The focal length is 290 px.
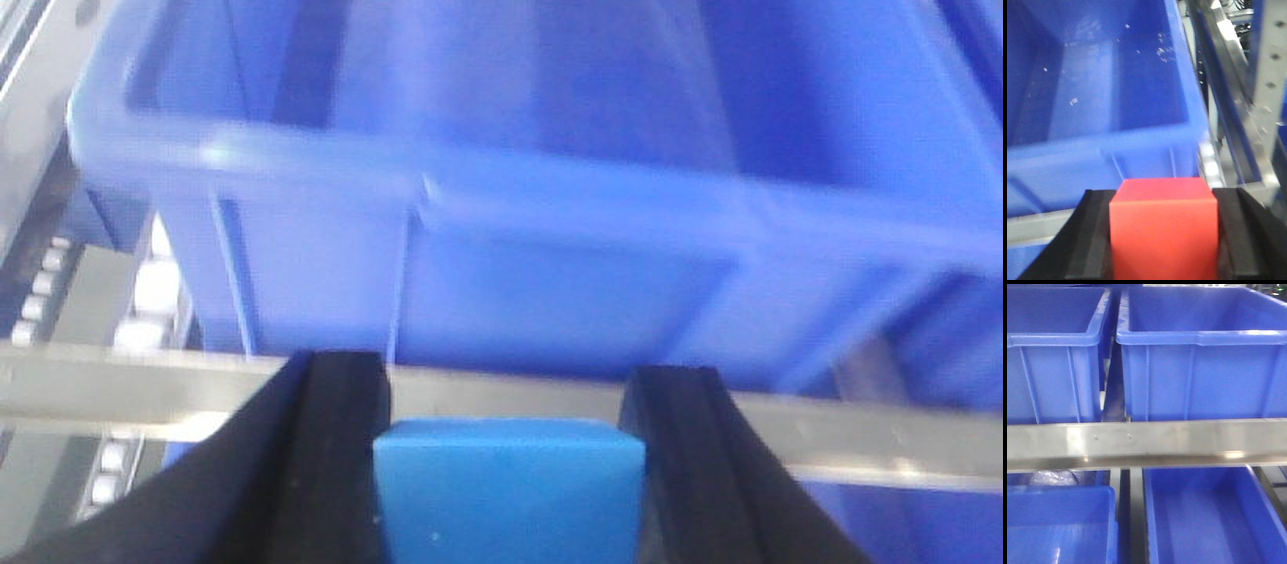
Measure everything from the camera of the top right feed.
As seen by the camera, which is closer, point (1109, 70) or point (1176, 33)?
point (1176, 33)

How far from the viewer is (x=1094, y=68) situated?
0.637 m

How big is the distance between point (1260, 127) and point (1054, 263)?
47.6 cm

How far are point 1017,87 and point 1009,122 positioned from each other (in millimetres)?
96

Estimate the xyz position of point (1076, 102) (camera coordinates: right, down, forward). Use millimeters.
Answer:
(-140, -76, 587)

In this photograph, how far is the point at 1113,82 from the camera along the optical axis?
609mm

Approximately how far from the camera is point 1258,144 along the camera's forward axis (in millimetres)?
491

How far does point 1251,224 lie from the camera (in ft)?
0.291

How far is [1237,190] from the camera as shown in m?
0.107

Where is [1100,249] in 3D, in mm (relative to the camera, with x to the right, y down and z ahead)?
(-13, 30, 82)

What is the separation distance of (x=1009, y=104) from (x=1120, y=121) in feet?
0.721

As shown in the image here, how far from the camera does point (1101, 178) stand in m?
0.361

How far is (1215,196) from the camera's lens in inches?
4.05

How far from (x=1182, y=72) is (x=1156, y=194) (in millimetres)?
264

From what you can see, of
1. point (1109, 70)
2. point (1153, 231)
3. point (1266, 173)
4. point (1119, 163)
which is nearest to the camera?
point (1153, 231)

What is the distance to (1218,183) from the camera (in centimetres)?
45.4

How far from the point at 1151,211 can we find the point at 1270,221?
0.117ft

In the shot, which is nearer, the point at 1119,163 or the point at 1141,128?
the point at 1119,163

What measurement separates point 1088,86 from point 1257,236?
565 millimetres

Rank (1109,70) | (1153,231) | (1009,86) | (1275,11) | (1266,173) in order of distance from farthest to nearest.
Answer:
(1109,70), (1009,86), (1266,173), (1275,11), (1153,231)

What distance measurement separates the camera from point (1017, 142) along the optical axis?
1.805ft

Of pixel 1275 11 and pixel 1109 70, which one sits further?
pixel 1109 70

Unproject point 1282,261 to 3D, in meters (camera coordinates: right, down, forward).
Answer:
(0.031, 0.028, 0.066)
